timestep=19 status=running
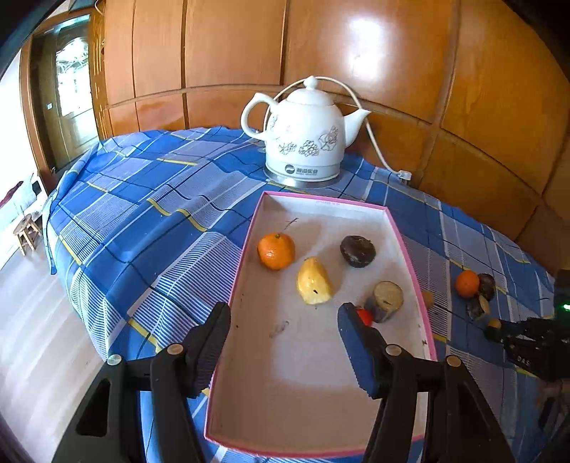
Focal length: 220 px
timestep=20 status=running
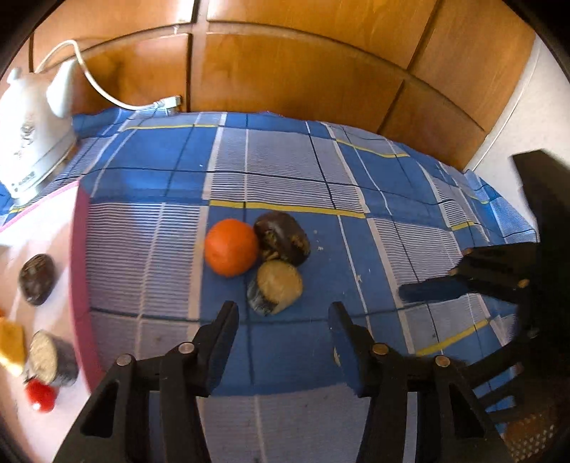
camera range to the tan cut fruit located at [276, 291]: 14cm
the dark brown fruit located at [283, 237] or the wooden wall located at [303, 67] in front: the dark brown fruit
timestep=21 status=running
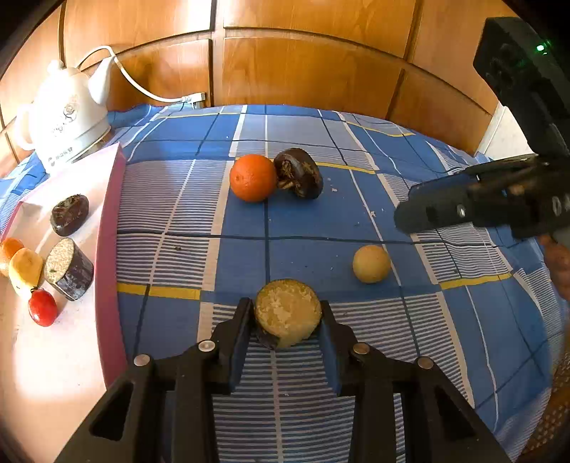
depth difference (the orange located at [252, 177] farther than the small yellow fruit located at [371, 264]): 3cm
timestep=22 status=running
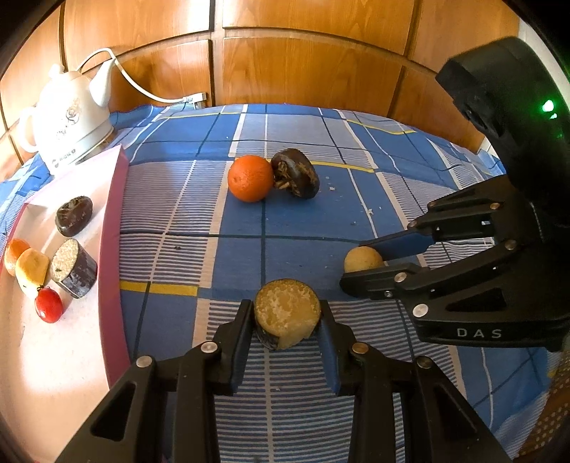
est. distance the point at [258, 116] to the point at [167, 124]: 15cm
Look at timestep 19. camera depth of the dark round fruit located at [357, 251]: 24cm
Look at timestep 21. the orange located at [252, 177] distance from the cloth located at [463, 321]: 21cm
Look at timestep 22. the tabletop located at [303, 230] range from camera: 17cm
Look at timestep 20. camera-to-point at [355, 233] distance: 21cm
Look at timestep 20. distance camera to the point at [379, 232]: 22cm
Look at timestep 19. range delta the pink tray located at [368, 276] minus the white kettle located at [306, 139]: -8cm
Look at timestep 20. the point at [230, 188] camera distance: 21cm
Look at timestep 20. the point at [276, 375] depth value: 13cm
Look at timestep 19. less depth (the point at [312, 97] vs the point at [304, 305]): the point at [304, 305]
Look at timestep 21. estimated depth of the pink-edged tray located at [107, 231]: 12cm
